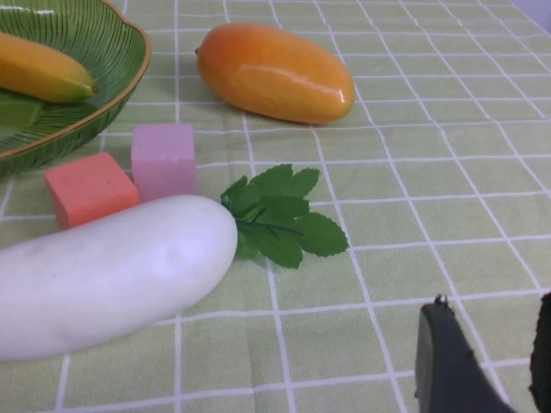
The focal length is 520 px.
Estimate the distance between the camera and the mango near (275,71). In centimeters, please.
Answer: 35.6
Between the radish near (86,275) and the mango near (275,71), what's the distance in centimeters?
Answer: 20.6
delta depth the spot at (49,34) vs the spot at (126,396) in centimeters?
Answer: 21.1
Which one is more distant from the lens: the spot at (33,322) or the spot at (278,365)?
Answer: spot at (278,365)
